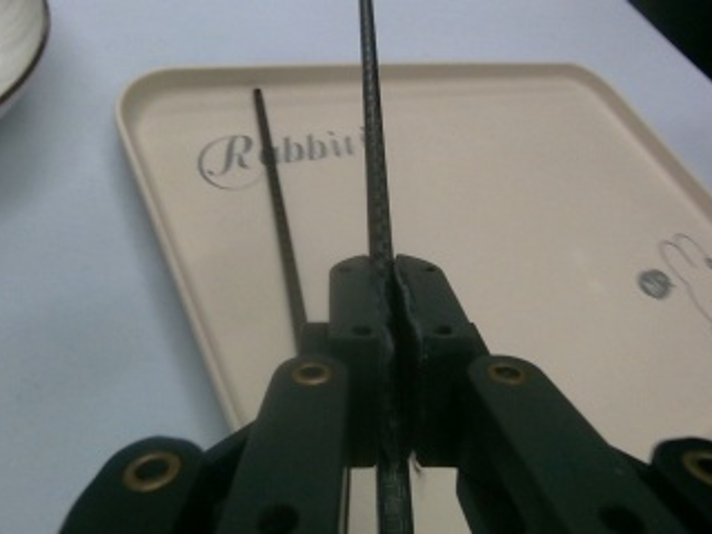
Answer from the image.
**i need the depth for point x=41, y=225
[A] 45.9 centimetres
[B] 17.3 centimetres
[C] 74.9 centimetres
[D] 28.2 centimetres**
B

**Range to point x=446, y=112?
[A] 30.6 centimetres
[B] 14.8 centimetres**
A

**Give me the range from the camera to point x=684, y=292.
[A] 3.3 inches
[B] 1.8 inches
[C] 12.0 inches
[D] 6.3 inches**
C

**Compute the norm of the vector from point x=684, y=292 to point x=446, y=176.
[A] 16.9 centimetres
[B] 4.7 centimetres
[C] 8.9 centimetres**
A

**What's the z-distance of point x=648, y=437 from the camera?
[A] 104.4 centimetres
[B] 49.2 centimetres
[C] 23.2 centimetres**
C

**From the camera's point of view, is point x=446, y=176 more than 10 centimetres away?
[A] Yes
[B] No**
A

